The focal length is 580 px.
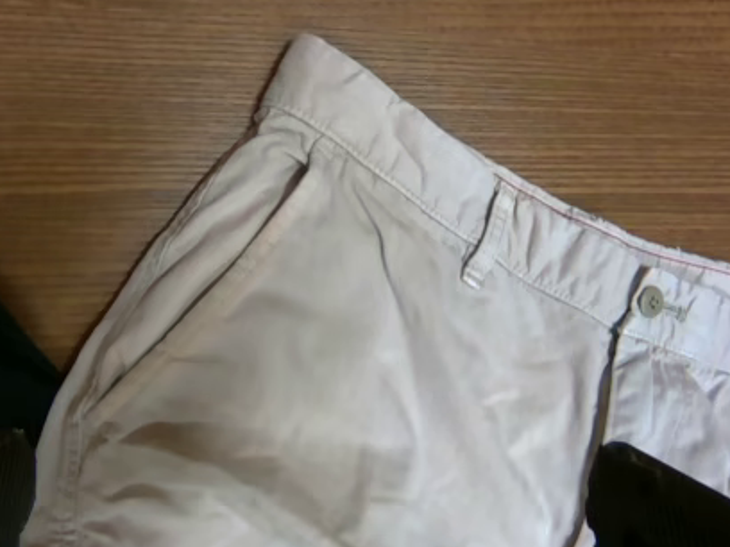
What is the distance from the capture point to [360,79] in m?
0.261

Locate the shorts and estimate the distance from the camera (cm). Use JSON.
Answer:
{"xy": [365, 345], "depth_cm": 29.2}

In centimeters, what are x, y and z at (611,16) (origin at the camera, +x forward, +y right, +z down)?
(32.9, 13.5, -14.2)

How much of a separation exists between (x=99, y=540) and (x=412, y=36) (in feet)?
0.929

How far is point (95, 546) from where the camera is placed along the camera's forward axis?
0.833 feet

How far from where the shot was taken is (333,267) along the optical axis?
0.925 feet

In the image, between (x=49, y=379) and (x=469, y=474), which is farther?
(x=469, y=474)

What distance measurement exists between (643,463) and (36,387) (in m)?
0.234

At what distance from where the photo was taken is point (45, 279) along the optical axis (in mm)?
247

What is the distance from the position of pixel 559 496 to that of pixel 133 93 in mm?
300

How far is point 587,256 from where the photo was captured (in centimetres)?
32.5

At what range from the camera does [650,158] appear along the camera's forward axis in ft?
1.112

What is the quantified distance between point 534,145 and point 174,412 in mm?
228

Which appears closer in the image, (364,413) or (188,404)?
(188,404)

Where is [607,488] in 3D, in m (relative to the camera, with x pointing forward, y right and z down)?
(0.094, 0.037, 0.033)

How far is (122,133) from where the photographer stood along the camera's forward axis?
0.254 m

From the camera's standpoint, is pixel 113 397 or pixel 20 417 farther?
pixel 113 397

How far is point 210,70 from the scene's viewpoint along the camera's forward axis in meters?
0.265
